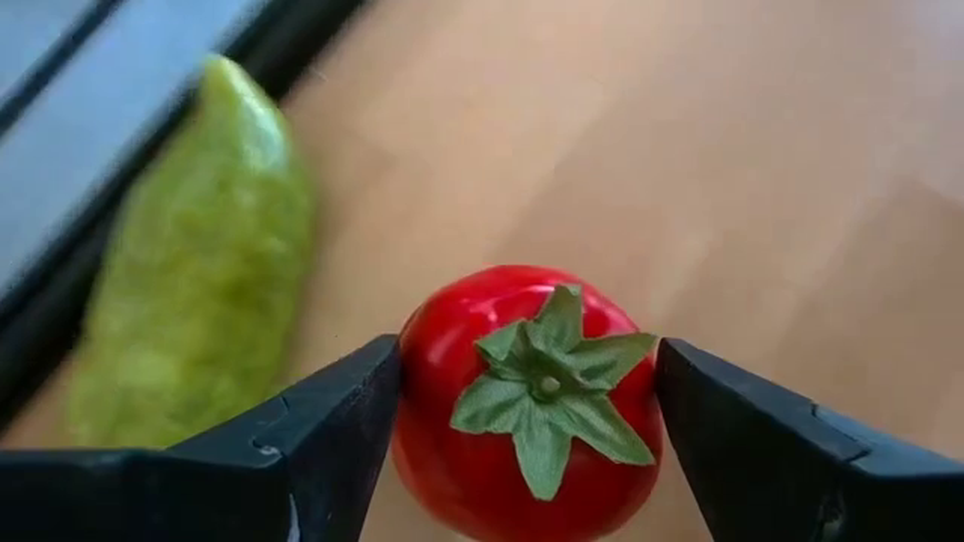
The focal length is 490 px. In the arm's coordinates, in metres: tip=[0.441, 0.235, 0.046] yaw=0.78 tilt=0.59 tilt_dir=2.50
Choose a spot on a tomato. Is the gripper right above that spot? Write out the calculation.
Tomato: pixel (521, 399)
Where the gripper would land: (531, 360)
Offset right in the picture ≈ -0.001 m
Offset up in the picture ≈ -0.008 m
Picture right, in the arm's axes = (cos(yaw), sin(yaw)) = (cos(0.78), sin(0.78)) = (0.711, 0.703)
Picture up, in the arm's axes = (-sin(yaw), cos(yaw)) = (-0.703, 0.711)
Move = offset right · picture right + offset up · picture up = -0.001 · (0.711, 0.703) + (-0.008) · (-0.703, 0.711) = (0.005, -0.006) m
Target = tip + move = (0.441, 0.235) + (0.005, -0.006) = (0.446, 0.229) m
Length of the move = √(0.005² + (-0.006)²) = 0.008 m
Lined up (within 0.02 m)? 0.008 < 0.02, so yes
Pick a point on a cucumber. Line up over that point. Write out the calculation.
Cucumber: pixel (181, 271)
Where the gripper would land: (531, 360)
Offset right in the picture ≈ -0.099 m
Offset up in the picture ≈ 0.026 m
Picture right, in the arm's axes = (cos(yaw), sin(yaw)) = (cos(0.78), sin(0.78)) = (0.711, 0.703)
Picture up, in the arm's axes = (-sin(yaw), cos(yaw)) = (-0.703, 0.711)
Move = offset right · picture right + offset up · picture up = -0.099 · (0.711, 0.703) + 0.026 · (-0.703, 0.711) = (-0.089, -0.051) m
Target = tip + move = (0.441, 0.235) + (-0.089, -0.051) = (0.352, 0.184) m
Length of the move = √((-0.089)² + (-0.051)²) = 0.103 m
Lined up to begin with (within 0.02 m)? 0.103 ≥ 0.02, so no
